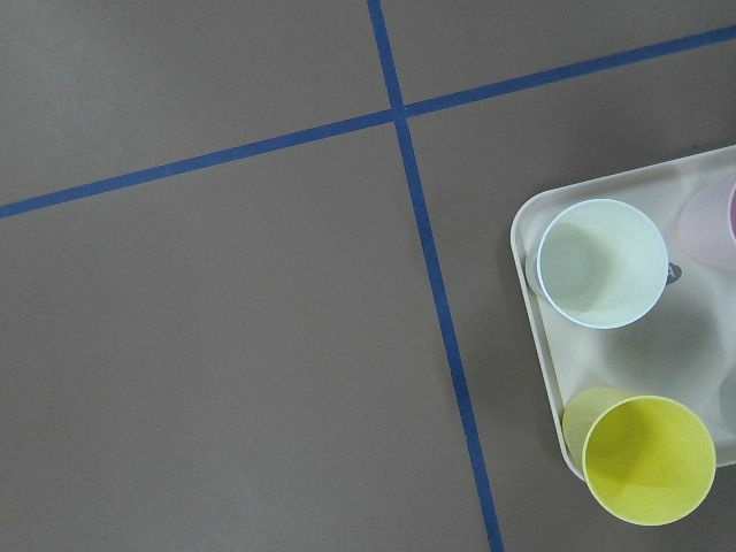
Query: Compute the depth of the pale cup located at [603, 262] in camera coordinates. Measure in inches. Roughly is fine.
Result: 16 inches.
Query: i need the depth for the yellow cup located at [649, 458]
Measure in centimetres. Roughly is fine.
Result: 36 centimetres.
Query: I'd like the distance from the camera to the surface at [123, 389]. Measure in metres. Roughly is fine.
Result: 0.43 metres.
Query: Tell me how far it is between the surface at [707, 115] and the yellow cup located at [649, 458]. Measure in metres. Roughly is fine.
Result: 0.25 metres.
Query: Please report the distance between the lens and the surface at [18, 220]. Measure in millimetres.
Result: 434 millimetres.
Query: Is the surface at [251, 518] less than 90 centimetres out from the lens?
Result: Yep.
